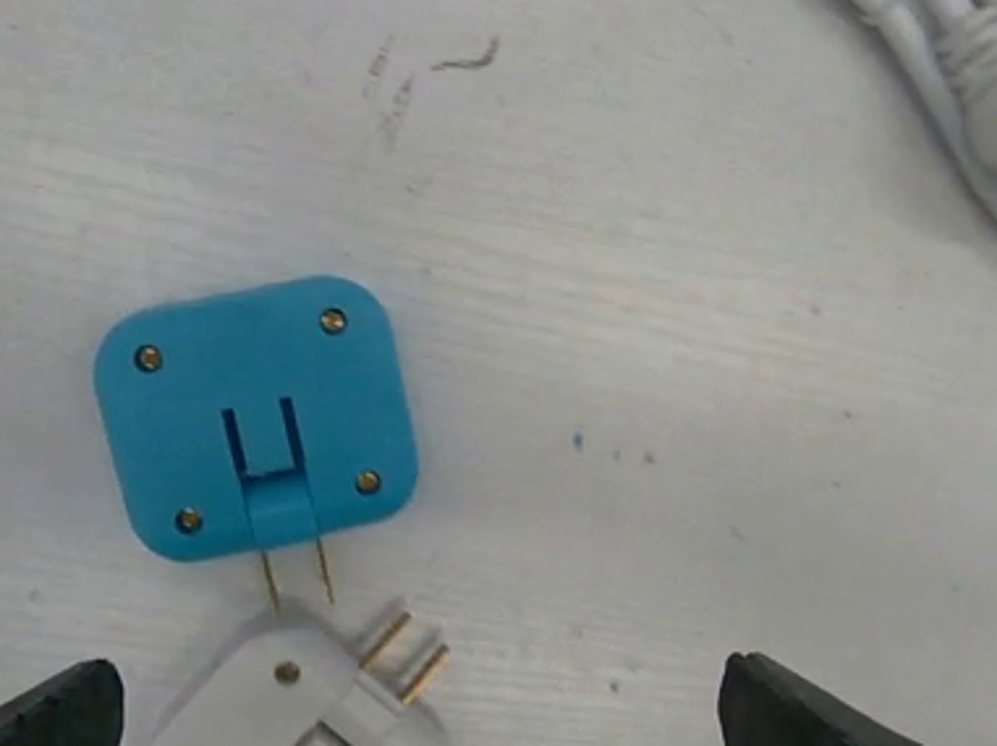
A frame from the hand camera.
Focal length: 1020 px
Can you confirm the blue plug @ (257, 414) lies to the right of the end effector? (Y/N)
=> N
